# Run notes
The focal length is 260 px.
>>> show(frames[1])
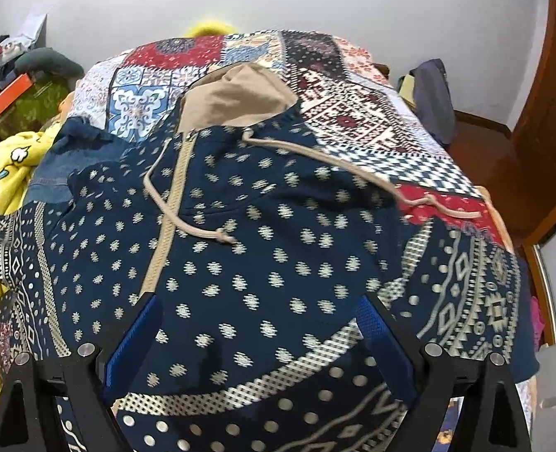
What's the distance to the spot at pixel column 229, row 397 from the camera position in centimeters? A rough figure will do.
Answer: 14 cm
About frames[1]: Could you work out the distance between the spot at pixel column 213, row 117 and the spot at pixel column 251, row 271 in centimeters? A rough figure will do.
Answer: 18 cm
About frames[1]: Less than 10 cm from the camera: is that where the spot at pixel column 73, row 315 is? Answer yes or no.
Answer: no
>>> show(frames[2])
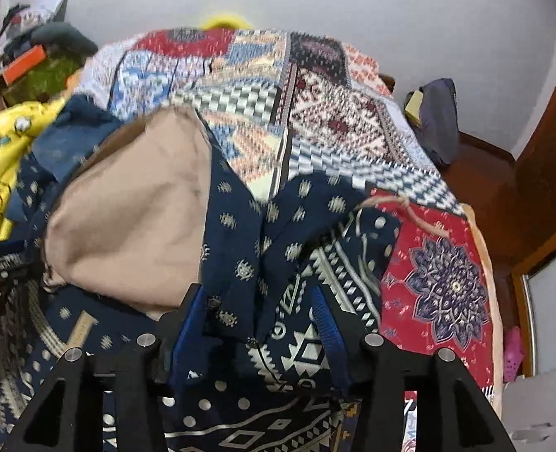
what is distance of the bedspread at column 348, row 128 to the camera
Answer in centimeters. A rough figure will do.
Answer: 40 cm
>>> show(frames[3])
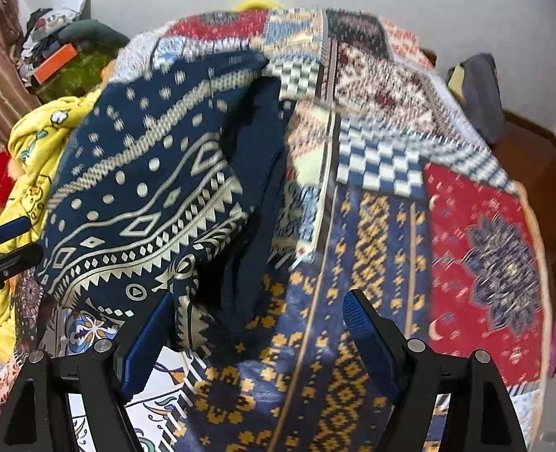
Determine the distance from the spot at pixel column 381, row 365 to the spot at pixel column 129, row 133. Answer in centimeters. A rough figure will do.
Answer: 21 cm
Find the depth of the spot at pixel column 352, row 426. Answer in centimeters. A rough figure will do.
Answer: 12 cm
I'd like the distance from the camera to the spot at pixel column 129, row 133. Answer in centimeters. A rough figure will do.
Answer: 16 cm
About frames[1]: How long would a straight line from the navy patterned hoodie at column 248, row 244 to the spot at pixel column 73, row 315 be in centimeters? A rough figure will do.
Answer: 18 cm
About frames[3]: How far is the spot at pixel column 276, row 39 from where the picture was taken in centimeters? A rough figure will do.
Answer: 41 cm
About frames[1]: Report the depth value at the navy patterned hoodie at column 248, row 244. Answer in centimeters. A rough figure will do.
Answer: 20 cm
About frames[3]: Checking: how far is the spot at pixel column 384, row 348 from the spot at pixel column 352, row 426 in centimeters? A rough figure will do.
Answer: 10 cm
